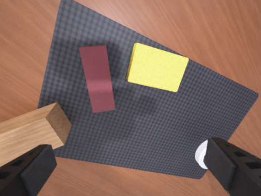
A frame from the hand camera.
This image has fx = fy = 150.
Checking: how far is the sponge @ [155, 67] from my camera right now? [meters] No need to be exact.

0.25 meters

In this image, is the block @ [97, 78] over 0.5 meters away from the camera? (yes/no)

no

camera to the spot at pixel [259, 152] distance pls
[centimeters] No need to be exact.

43 centimeters

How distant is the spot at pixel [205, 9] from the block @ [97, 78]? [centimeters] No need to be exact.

22 centimeters

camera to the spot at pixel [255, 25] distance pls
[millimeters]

287 millimeters

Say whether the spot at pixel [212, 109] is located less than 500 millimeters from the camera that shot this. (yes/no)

yes

